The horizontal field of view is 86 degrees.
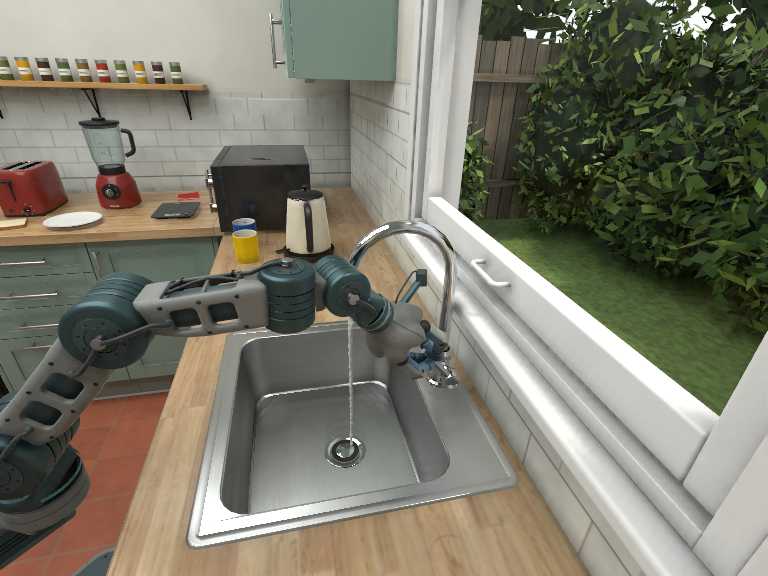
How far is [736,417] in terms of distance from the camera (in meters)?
0.355

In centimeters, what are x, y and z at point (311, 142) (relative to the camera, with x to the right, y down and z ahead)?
(-39.0, -78.2, 219.7)

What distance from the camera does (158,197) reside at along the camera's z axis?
2044mm

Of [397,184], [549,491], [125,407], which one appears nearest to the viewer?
[549,491]

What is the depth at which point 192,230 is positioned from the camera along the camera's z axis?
65.84 inches

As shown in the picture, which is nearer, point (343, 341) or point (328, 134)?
point (343, 341)

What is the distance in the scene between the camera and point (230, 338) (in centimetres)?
98.6

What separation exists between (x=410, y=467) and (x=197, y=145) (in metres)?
1.925

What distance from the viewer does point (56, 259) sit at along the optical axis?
1.654m

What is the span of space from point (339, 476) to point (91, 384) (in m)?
0.517

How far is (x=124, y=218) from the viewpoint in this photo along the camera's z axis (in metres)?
1.749

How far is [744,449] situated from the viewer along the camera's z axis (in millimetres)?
350

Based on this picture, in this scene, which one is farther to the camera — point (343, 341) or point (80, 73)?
point (80, 73)

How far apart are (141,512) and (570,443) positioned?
0.608 metres

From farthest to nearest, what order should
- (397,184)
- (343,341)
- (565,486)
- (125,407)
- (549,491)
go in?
(125,407) > (397,184) > (343,341) > (549,491) > (565,486)

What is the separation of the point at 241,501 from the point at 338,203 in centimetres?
152.5

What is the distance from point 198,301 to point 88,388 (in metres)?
0.189

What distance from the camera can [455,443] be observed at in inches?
28.54

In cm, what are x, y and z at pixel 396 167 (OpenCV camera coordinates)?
(4.1, -39.4, 133.7)

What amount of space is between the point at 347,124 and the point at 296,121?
0.268 meters

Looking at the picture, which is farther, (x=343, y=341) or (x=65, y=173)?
(x=65, y=173)

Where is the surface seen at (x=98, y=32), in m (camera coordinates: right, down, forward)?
(-1.257, -1.125, 1.798)

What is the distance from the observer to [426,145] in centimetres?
108.7
